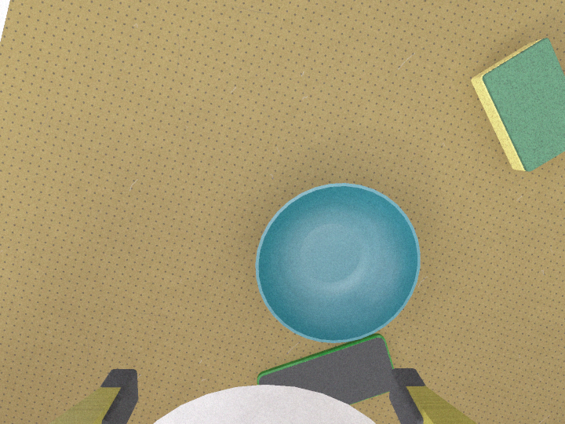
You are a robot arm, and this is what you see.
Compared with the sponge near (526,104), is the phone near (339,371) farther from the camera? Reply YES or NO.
YES.
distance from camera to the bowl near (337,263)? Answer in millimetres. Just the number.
463
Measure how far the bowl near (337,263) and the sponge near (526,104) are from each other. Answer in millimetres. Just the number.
255
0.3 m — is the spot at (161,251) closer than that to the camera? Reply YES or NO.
NO.
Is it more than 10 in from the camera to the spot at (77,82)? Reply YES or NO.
YES.
